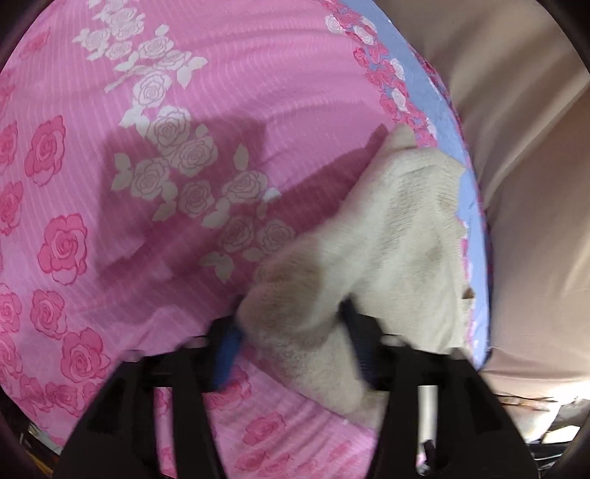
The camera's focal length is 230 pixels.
What is the distance between the camera and the bedspread seen at (111,184)?
85 mm.
Which sits further from the lens, pixel (218,79) or pixel (106,219)?
Pixel (218,79).
Of pixel (254,369) and pixel (423,225), which sits deeper in the scene?
Pixel (423,225).
Give me the direct distance from the bedspread seen at (111,184) to pixel (156,335).
80 mm.
